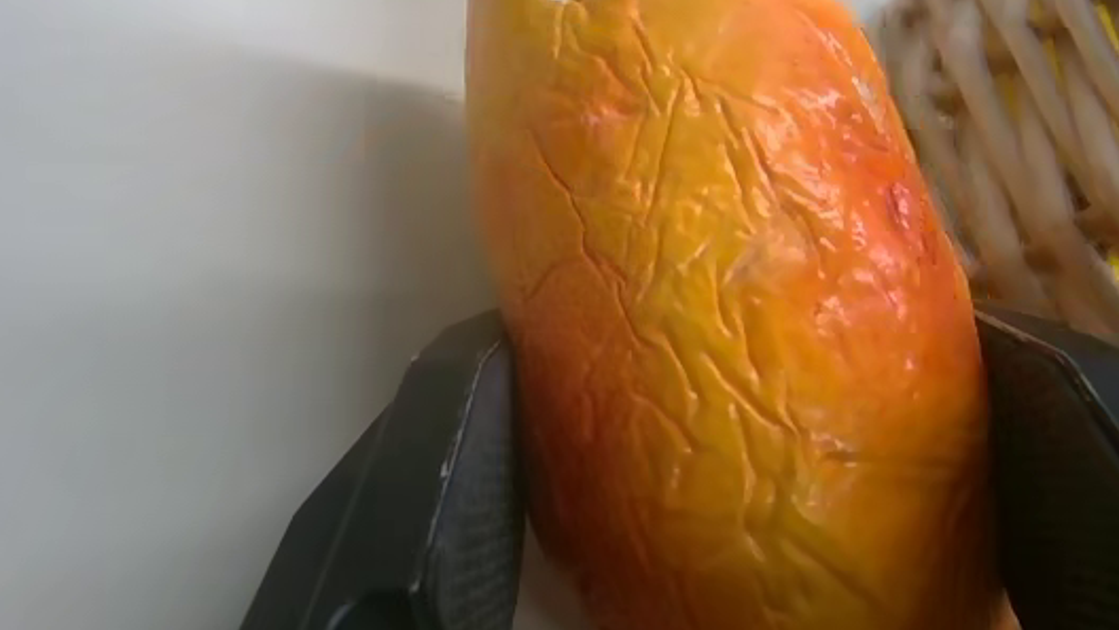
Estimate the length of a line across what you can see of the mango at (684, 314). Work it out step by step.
Real span ≈ 4.4 cm
Endpoints: (513, 346), (959, 264)
Span in pixels = sqrt((959 - 513)^2 + (346 - 264)^2) = 453 px
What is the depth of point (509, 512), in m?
0.07
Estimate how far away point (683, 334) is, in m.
0.07
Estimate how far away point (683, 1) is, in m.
0.08
